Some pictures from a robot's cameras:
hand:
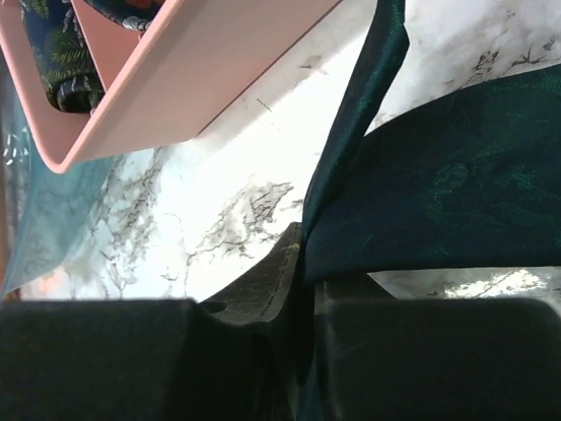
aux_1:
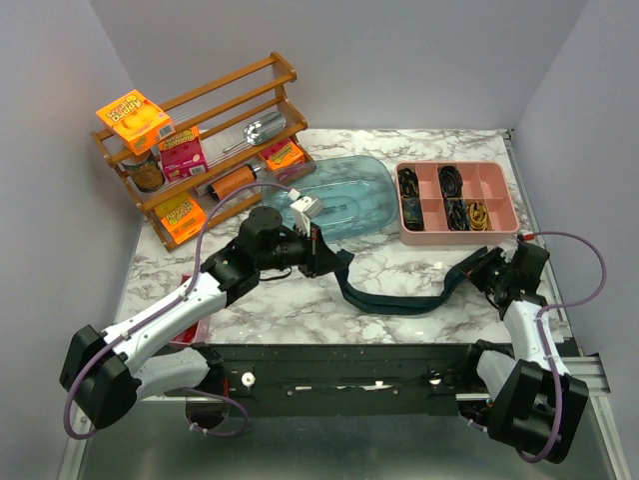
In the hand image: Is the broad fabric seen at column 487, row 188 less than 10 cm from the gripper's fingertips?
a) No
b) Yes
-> b
